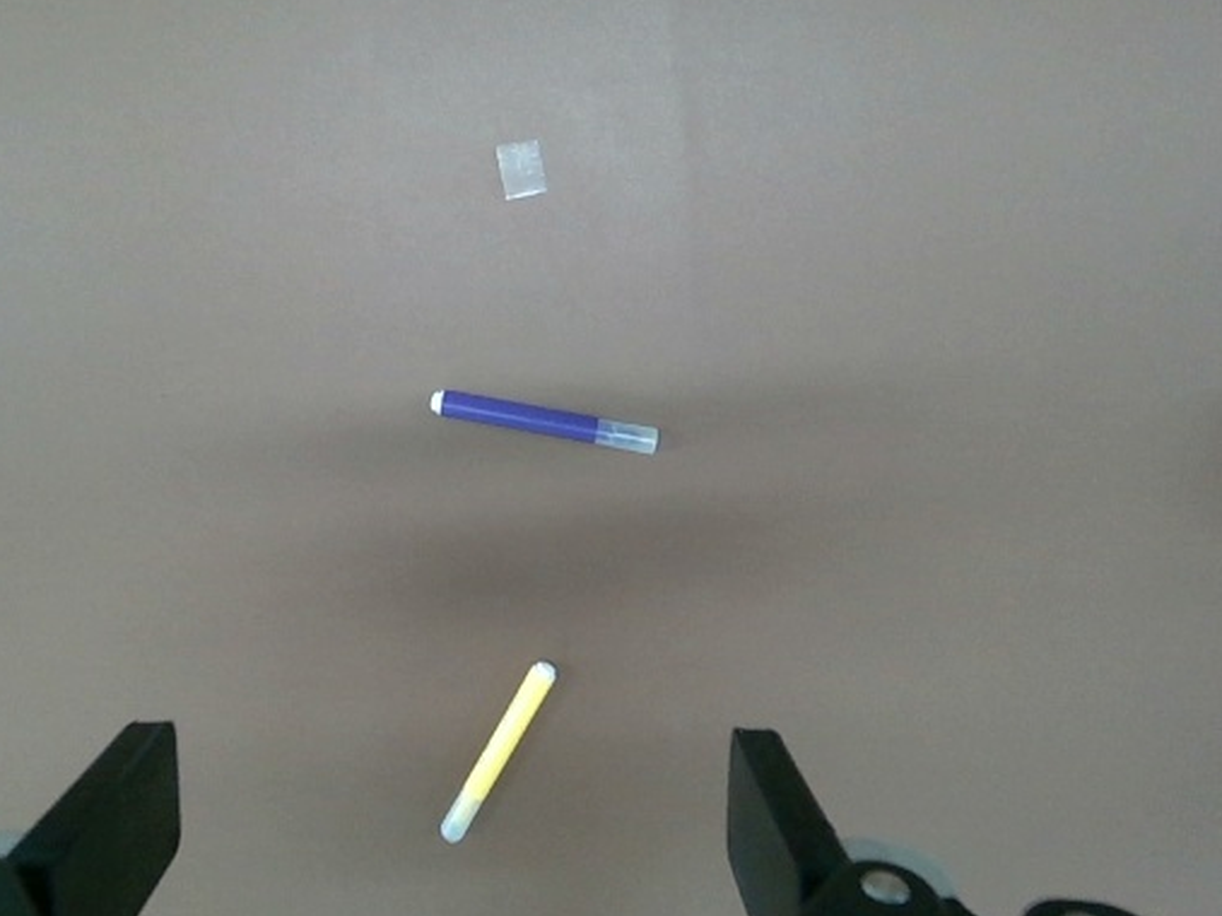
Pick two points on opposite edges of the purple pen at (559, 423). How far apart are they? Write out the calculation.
Real size ≈ 13.3 cm
Endpoints: (431, 399), (657, 442)
Apparent size = √((657 - 431)² + (442 - 399)²) = 230 px
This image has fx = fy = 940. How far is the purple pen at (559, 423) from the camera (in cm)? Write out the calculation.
Depth = focal length × real size / apparent size = 940 × 13.3 / 230 = 54.4 cm
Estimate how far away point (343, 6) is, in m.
0.515
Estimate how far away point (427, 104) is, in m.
0.521
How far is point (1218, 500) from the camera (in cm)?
53.5
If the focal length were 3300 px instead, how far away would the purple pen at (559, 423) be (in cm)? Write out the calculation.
Depth = focal length × real size / apparent size = 3300 × 13.3 / 230 = 190.8 cm
